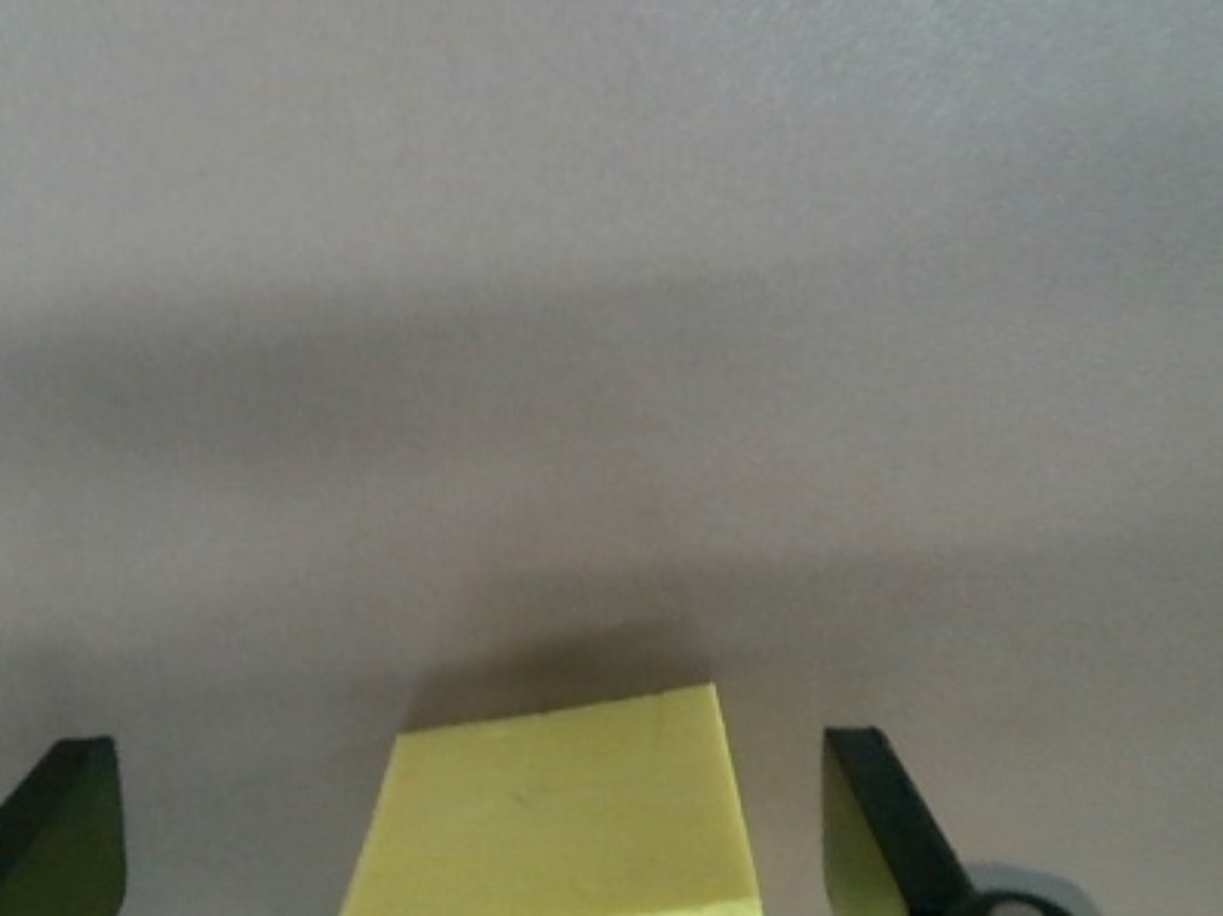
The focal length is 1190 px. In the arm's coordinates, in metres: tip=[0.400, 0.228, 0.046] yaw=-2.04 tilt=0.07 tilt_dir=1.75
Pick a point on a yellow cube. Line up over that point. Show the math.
Yellow cube: at (551, 871)
Where the gripper would land: (505, 603)
Gap right in the picture ≈ 0.010 m
Gap up in the picture ≈ -0.023 m
Picture right, in the arm's axes = (cos(yaw), sin(yaw)) = (cos(-2.04), sin(-2.04)) = (-0.452, -0.892)
Picture up, in the arm's axes = (-sin(yaw), cos(yaw)) = (0.892, -0.452)
Move = gap right * picture right + gap up * picture up = 0.010 * (-0.452, -0.892) + (-0.023) * (0.892, -0.452) = (-0.025, 0.001) m
Target = tip + move = (0.400, 0.228) + (-0.025, 0.001) = (0.375, 0.229) m
Distance to move = sqrt((-0.025)^2 + 0.001^2) = 0.025 m
Lined up to begin with (within 0.02 m)? 0.025 >= 0.02, so no
